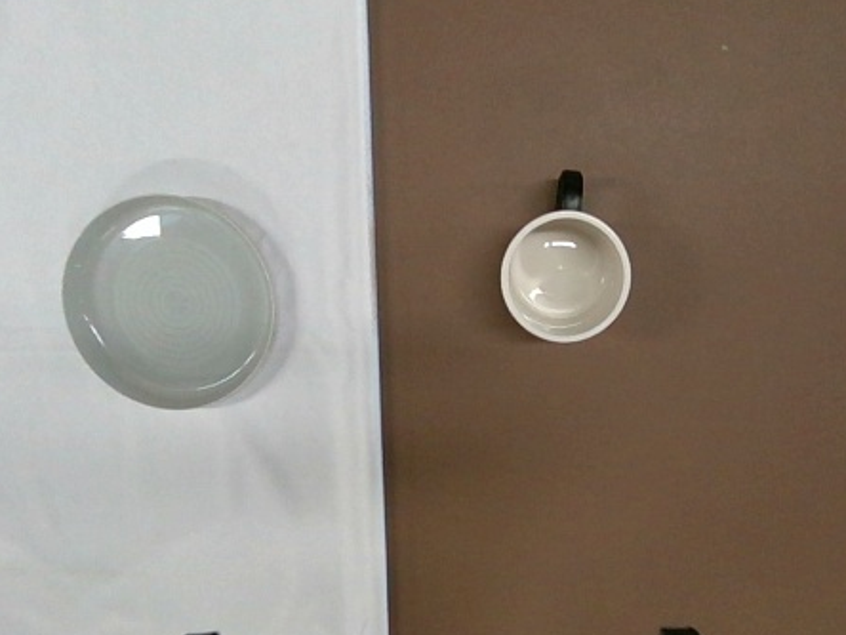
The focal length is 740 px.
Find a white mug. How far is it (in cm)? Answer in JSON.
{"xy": [566, 279], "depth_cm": 62.2}
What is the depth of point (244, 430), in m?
0.667
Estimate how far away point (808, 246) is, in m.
0.611
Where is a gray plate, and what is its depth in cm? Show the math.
Pixel: (172, 302)
Endpoints: (63, 302), (275, 302)
Size in pixels = 275 - 63 = 212 px
Actual size ≈ 18.7 cm
Distance from the camera = focal length * actual size / size in pixels = 740 * 18.7 / 212 = 65.3 cm
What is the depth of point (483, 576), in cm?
68.6
